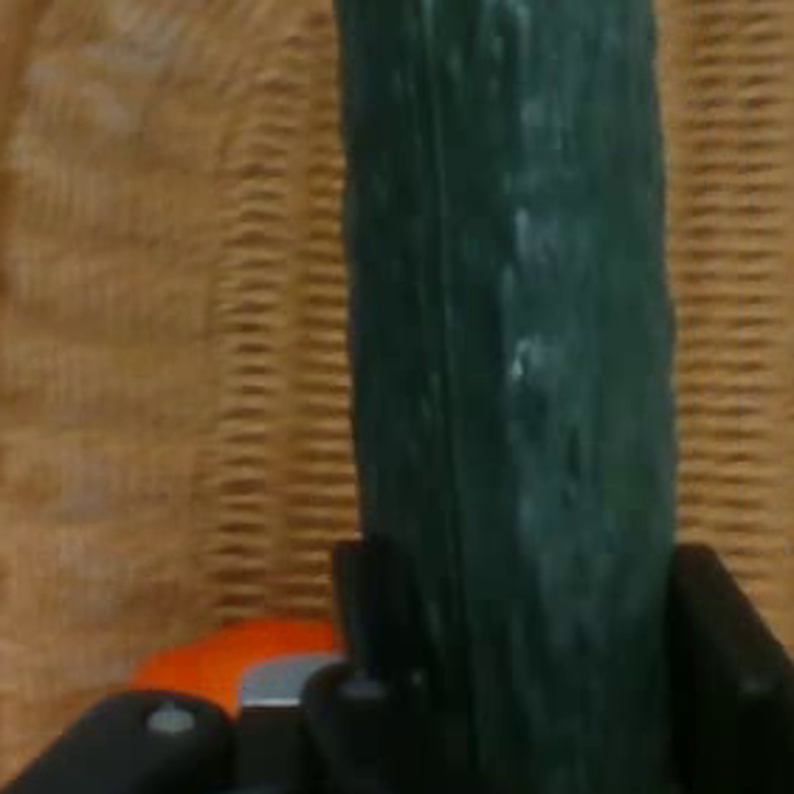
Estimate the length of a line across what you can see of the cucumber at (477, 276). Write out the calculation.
True span ≈ 3.0 cm
Endpoints: (350, 283), (665, 268)
Span in the image = sqrt((665 - 350)^2 + (283 - 268)^2) = 315 px
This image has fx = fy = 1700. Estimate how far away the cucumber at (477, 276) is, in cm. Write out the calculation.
Distance = focal length * true span / span in the image = 1700 * 3.0 / 315 = 16.2 cm
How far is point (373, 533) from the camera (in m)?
0.167
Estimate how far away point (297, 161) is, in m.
0.428
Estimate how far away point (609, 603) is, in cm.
15.6
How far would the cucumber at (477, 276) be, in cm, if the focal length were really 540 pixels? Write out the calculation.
Distance = focal length * true span / span in the image = 540 * 3.0 / 315 = 5.1 cm
